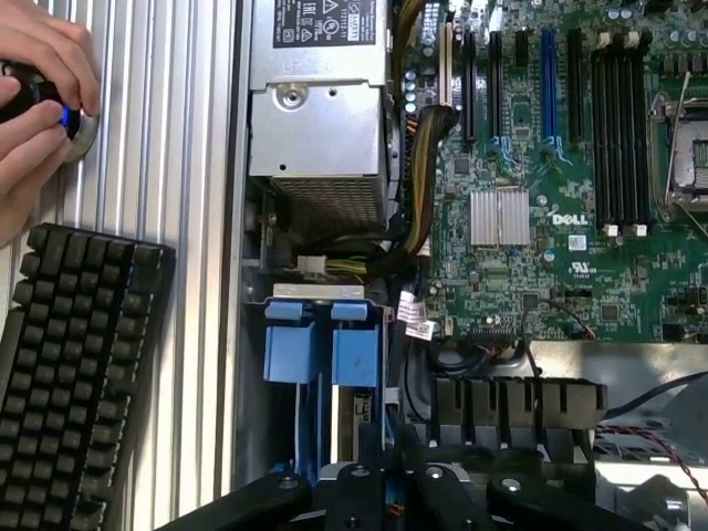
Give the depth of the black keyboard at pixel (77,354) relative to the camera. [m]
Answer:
0.345
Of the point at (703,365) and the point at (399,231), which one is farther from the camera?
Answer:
point at (703,365)
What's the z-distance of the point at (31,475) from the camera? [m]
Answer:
0.341
